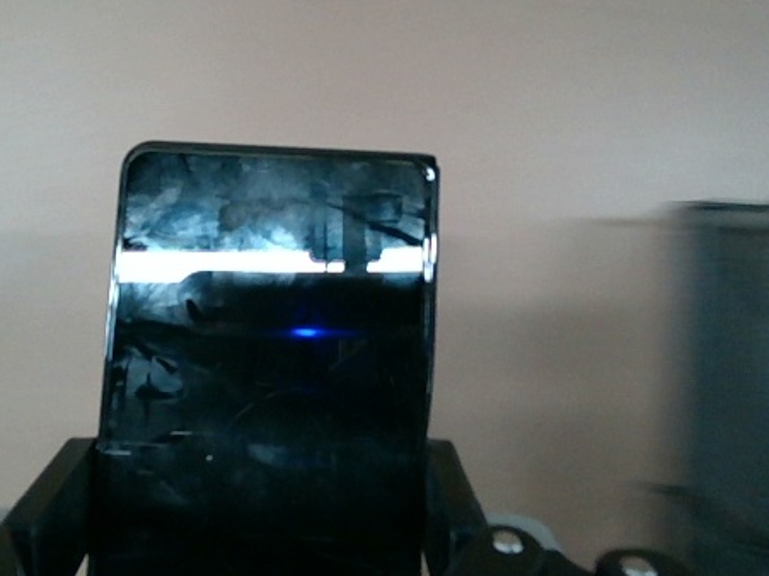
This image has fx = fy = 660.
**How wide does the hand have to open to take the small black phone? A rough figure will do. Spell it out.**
Seventy-two millimetres.

